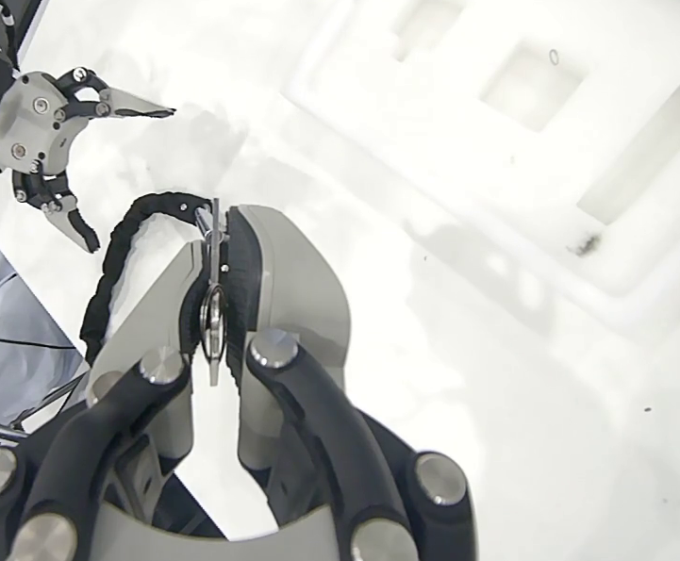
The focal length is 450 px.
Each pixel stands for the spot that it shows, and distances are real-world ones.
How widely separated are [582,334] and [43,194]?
0.417m

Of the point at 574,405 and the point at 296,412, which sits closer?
the point at 296,412

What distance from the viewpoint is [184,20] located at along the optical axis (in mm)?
452

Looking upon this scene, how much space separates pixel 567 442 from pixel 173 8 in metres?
0.556

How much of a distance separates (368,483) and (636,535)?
377 millimetres

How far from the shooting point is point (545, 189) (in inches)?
13.28

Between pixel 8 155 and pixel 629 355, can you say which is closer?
pixel 8 155

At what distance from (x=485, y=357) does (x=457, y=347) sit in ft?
0.068

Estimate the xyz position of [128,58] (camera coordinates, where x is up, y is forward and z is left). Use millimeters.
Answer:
(266, 477, 250)

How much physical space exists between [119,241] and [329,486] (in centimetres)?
46.9

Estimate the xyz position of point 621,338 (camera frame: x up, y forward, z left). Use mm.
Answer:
(-40, 356, -193)

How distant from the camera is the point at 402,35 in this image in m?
0.358

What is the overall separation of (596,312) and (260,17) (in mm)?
386

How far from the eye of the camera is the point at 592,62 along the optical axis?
1.069 ft

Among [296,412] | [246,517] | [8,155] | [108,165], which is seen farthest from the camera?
[108,165]

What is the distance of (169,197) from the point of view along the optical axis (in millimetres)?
446

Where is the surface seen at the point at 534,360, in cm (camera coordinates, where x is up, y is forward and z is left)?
(-5.9, 37.3, -14.1)

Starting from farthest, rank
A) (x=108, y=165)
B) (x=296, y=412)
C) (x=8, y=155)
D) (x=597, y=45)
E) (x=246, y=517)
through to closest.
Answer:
(x=108, y=165), (x=246, y=517), (x=597, y=45), (x=8, y=155), (x=296, y=412)

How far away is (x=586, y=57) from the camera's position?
0.326 meters

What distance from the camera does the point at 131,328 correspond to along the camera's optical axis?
0.093 m

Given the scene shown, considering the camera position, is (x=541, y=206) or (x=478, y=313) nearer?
(x=541, y=206)

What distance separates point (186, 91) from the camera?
45.5 cm

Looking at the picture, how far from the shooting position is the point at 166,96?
1.519 ft
